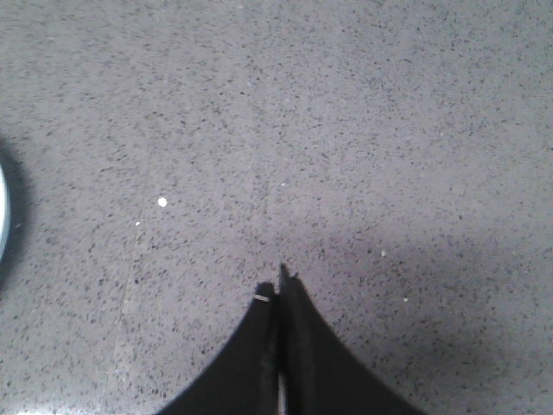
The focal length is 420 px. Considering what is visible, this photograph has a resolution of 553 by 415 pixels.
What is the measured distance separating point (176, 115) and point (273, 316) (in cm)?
24.7

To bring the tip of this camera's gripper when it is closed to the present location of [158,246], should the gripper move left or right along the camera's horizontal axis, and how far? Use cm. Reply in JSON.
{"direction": "left", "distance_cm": 7.8}

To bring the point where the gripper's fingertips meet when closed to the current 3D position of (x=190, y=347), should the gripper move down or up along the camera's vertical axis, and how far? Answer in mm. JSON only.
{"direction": "down", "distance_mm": 59}

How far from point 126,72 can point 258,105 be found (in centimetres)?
10.5

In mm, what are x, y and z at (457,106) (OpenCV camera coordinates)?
(137, -68, 319)

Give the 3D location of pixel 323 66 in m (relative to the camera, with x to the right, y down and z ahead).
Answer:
(0.039, -0.102, 0.331)

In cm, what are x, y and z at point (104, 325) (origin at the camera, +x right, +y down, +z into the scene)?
(-10.3, 7.8, 26.2)

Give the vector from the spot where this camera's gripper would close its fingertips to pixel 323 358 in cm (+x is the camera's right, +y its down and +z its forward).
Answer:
(0.6, -0.3, -4.1)

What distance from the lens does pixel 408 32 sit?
0.342m

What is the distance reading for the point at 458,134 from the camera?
12.24 inches

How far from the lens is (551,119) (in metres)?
0.316

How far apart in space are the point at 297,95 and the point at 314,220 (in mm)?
100

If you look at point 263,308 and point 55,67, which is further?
point 55,67

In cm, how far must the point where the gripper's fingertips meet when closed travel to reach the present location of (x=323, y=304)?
15.8

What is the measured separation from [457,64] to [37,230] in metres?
0.327

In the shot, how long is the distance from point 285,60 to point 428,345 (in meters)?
0.225

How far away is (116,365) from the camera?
25.4cm

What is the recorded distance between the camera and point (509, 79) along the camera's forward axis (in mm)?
328

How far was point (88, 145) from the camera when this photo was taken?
0.305 metres

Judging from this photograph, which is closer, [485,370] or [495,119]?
[485,370]

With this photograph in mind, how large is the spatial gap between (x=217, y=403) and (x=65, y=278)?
0.243 m

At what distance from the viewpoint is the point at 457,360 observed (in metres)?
0.257

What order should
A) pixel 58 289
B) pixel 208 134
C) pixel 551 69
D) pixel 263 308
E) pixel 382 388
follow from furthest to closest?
pixel 551 69
pixel 208 134
pixel 58 289
pixel 263 308
pixel 382 388

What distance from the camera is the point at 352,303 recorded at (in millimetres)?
268

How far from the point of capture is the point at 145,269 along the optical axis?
27.4cm

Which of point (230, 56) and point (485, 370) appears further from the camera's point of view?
point (230, 56)

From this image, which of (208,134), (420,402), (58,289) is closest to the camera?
(420,402)
